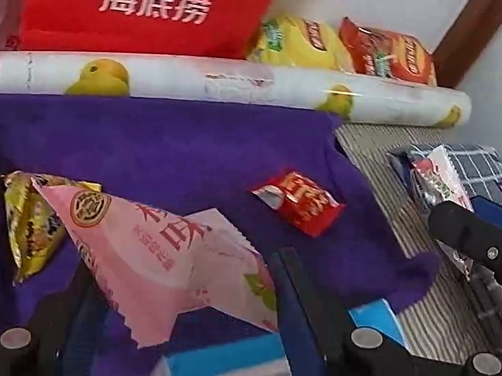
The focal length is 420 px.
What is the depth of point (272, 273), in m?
0.108
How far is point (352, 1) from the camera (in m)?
0.548
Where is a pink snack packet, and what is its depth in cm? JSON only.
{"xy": [160, 264], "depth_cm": 9.7}
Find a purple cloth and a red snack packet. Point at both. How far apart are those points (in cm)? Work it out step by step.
Purple cloth: pixel (175, 156), depth ~ 35.4 cm
Red snack packet: pixel (290, 193), depth ~ 33.5 cm
Difference in the image plane ~ 9.8 cm
Depth difference = 35.4 - 33.5 = 1.9 cm
Total distance = sqrt(difference in the image plane**2 + depth difference**2) = sqrt(9.8**2 + 1.9**2) = 10.0 cm
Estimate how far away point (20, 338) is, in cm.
7.4
